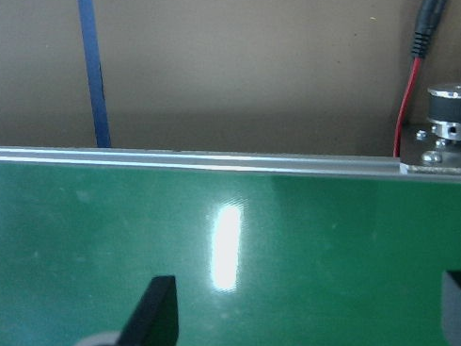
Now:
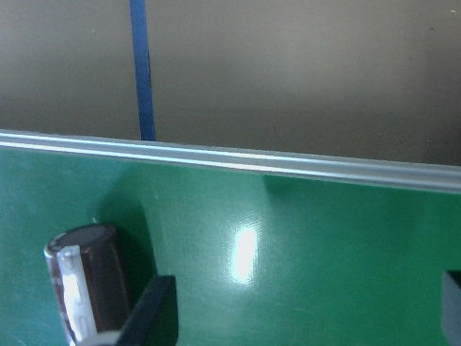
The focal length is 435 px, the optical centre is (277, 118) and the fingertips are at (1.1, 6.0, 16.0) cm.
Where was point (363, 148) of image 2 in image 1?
[303, 146]
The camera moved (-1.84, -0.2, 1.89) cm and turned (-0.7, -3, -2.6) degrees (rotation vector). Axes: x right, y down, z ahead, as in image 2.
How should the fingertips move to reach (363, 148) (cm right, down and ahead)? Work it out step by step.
Match in image 1: (303, 146)
Lens distortion: small
With the camera's turn undone = (303, 146) rotated by (0.7, 3, 2.6) degrees = (325, 142)
Parallax in x = 325 − 363 = -38 px
Pixels from centre = 325 − 277 = 48 px
Depth = (focal length × move right − pixels from centre × move ahead) / parallax = (435 × (-1.84) − 48 × 1.89) / (-38) = (-800.4 − 90.72) / (-38) = -891.12 / (-38) = 23.5 cm
Right of the camera = (x − centre x) × depth / focal length = (363 − 277) × 23.5 / 435 = 4.6 cm
Down from the camera = (y − centre y) × depth / focal length = (148 − 118) × 23.5 / 435 = 1.6 cm
Offset = (right, down, depth) − fingertips = (4.6, 1.6, 23.5) − (1.1, 6.0, 16.0) = (3.5, -4.4, 7.5) cm
Between the fingers? no
